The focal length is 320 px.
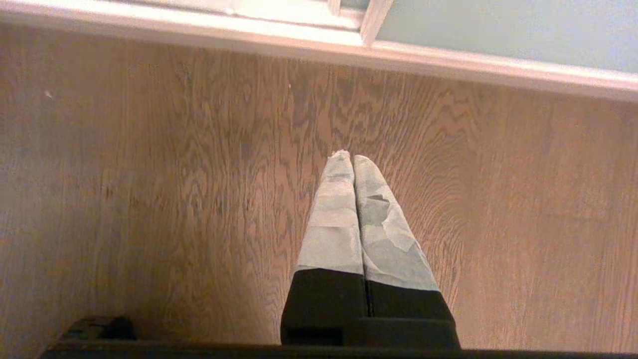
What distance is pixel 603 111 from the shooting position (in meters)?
0.570

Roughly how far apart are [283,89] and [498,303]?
1.788 feet

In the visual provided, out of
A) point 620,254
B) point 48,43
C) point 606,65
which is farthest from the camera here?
point 620,254

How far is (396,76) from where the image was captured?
550mm

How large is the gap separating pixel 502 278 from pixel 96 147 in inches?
29.52

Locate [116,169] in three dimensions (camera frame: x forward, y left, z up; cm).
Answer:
(54.6, 34.7, 2.1)

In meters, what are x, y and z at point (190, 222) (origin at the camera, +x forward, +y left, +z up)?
(0.555, 0.223, -0.070)

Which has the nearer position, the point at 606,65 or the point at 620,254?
the point at 606,65

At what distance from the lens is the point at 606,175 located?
578 mm

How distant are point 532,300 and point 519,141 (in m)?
0.294

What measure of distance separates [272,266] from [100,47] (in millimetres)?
468

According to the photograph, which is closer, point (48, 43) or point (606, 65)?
point (606, 65)

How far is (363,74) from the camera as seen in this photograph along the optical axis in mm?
549

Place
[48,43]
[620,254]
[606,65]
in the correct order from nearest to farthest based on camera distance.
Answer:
1. [606,65]
2. [48,43]
3. [620,254]

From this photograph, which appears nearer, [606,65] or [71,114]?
[606,65]

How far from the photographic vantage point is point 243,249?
56.1 cm

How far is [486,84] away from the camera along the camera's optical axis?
555mm

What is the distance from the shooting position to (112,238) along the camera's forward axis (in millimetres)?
552

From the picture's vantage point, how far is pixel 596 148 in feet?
1.883

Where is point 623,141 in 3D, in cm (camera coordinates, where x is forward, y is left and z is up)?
(57.5, -54.9, 7.3)

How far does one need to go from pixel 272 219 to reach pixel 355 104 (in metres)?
0.244

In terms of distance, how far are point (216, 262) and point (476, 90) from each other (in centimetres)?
54.2

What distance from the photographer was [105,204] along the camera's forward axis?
54.9 centimetres
